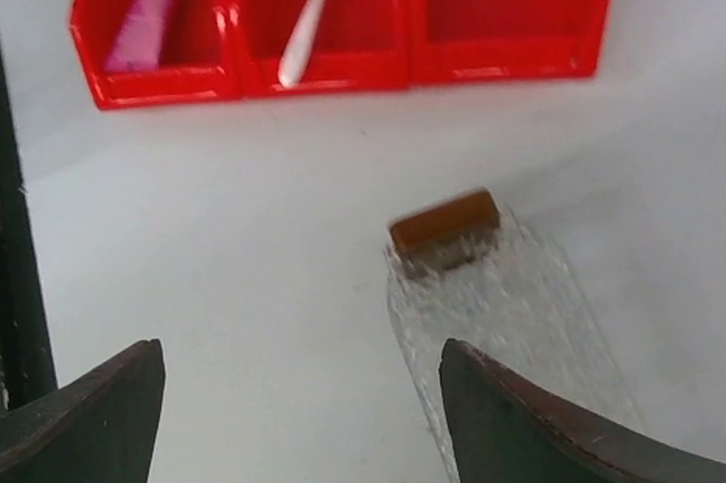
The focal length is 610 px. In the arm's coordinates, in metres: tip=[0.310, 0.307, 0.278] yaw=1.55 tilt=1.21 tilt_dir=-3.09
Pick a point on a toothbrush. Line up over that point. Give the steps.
Toothbrush: pixel (303, 36)
Going straight down, the gripper lands at: (379, 433)
Offset right in the image: about -0.037 m
Offset up in the image: about 0.267 m
Image right, in the arm's axes = (cos(yaw), sin(yaw)) = (cos(1.55), sin(1.55)) = (0.021, 1.000)
Image up, in the arm's axes = (-sin(yaw), cos(yaw)) = (-1.000, 0.021)
Move = offset right * image right + offset up * image up = -0.037 * (0.021, 1.000) + 0.267 * (-1.000, 0.021) = (-0.268, -0.031) m
Goal = tip + move = (0.310, 0.307) + (-0.268, -0.031) = (0.042, 0.276) m
Distance to move = sqrt((-0.268)^2 + (-0.031)^2) = 0.270 m
Lined up before the move (within 0.02 m)? 0.270 >= 0.02, so no
